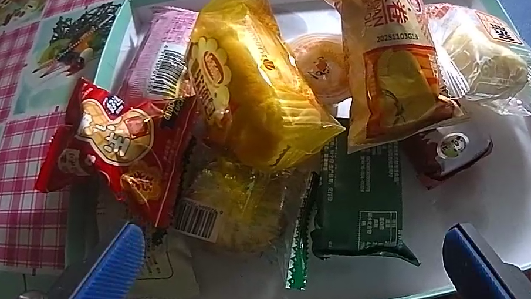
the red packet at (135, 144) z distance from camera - 16.2 centimetres
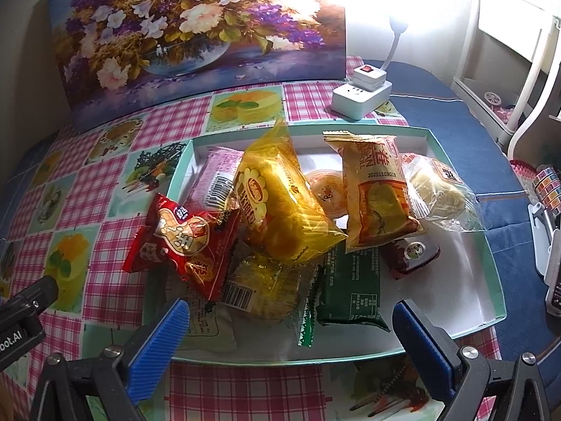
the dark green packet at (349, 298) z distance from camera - 16.1 centimetres
